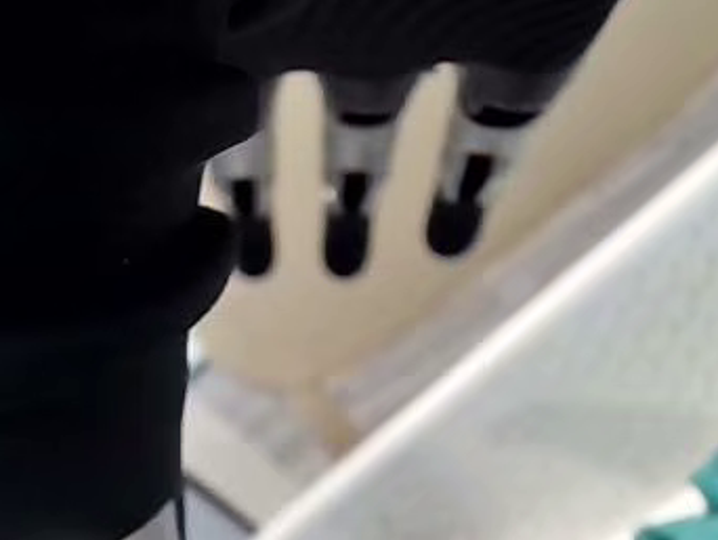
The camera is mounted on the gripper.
**Question:** How far away from the viewer does the spot at (24, 499) sit?
**Answer:** 6.0 centimeters

**Question:** the depth at the spot at (171, 517)?
**Answer:** 7.2 centimeters

**Question:** How much extra distance from the camera does the spot at (370, 131) have compared with the spot at (26, 454)?
**Answer:** 9.0 centimeters

**Question:** Figure out the depth difference between the spot at (439, 219) and the closer spot at (332, 64)
**Answer:** 9.7 centimeters

